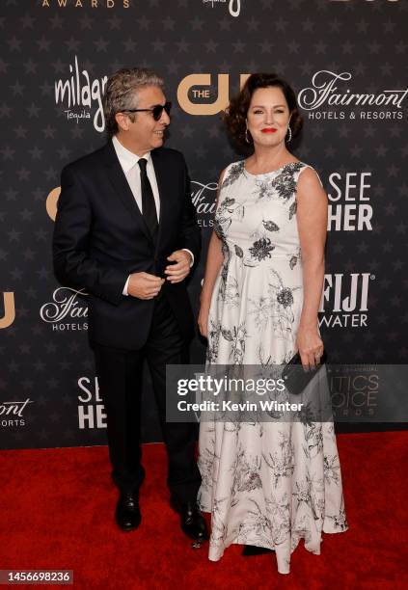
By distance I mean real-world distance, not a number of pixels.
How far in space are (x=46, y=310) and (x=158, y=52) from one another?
1.52 m

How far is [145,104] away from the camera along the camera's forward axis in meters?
2.48

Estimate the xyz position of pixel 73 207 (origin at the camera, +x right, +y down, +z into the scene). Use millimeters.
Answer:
(-555, -372, 2486)

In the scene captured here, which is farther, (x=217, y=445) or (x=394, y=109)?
(x=394, y=109)

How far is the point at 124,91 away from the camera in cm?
247

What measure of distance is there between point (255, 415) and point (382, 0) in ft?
7.30

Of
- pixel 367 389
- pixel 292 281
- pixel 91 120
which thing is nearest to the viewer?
pixel 292 281

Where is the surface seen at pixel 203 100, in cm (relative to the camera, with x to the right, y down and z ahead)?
(-1, -103, 308)

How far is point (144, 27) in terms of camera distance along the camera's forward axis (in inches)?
116

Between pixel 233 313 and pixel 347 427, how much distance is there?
1608mm

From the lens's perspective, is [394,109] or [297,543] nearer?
[297,543]

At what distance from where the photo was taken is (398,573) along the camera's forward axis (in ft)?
8.36

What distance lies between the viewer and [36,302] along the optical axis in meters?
3.29

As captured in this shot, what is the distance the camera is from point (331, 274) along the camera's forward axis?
3398 millimetres

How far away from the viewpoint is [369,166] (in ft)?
10.7

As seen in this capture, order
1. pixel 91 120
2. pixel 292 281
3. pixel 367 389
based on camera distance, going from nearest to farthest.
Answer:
pixel 292 281 < pixel 91 120 < pixel 367 389

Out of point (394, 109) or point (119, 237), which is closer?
point (119, 237)

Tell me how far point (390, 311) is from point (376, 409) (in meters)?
0.65

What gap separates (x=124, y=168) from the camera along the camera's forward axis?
8.45 ft

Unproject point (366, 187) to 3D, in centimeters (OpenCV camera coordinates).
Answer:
(91, -60, 328)

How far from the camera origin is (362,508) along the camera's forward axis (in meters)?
2.98

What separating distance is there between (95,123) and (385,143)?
1582 millimetres

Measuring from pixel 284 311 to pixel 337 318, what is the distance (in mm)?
1159
